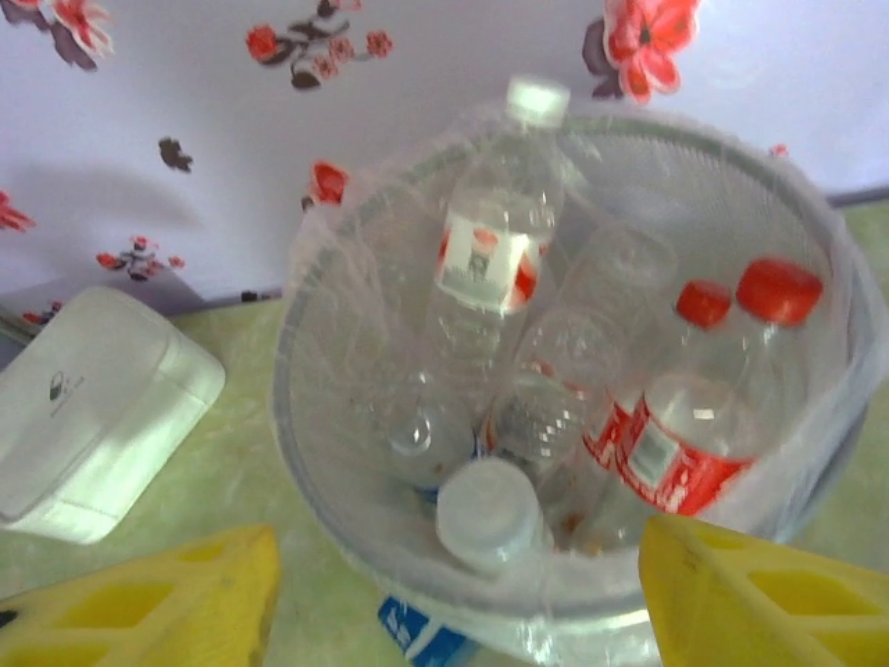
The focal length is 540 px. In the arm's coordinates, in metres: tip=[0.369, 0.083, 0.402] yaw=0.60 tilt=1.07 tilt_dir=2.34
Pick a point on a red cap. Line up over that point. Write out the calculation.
Red cap: at (779, 292)
Where the gripper would land: (558, 625)
Gap right in the picture ~ 0.107 m
Gap up in the picture ~ 0.118 m
Picture right, in the arm's axes = (cos(yaw), sin(yaw)) = (cos(0.60), sin(0.60)) = (0.825, 0.565)
Picture up, in the arm's axes = (-sin(yaw), cos(yaw)) = (-0.565, 0.825)
Move = gap right * picture right + gap up * picture up = 0.107 * (0.825, 0.565) + 0.118 * (-0.565, 0.825) = (0.022, 0.158) m
New position = tip + move = (0.369, 0.083) + (0.022, 0.158) = (0.391, 0.241) m
Distance to move = sqrt(0.022**2 + 0.158**2) = 0.160 m
Lined up before moving (within 0.02 m)? 0.160 >= 0.02, so no
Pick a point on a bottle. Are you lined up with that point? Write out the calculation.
Bottle: at (504, 207)
Where the gripper would land: (558, 625)
Gap right in the picture ~ -0.003 m
Gap up in the picture ~ 0.205 m
Picture right, in the arm's axes = (cos(yaw), sin(yaw)) = (cos(0.60), sin(0.60)) = (0.825, 0.565)
Picture up, in the arm's axes = (-sin(yaw), cos(yaw)) = (-0.565, 0.825)
Move = gap right * picture right + gap up * picture up = -0.003 * (0.825, 0.565) + 0.205 * (-0.565, 0.825) = (-0.118, 0.167) m
New position = tip + move = (0.369, 0.083) + (-0.118, 0.167) = (0.251, 0.250) m
Distance to move = sqrt((-0.118)**2 + 0.167**2) = 0.204 m
Lined up (within 0.02 m)? 0.204 >= 0.02, so no
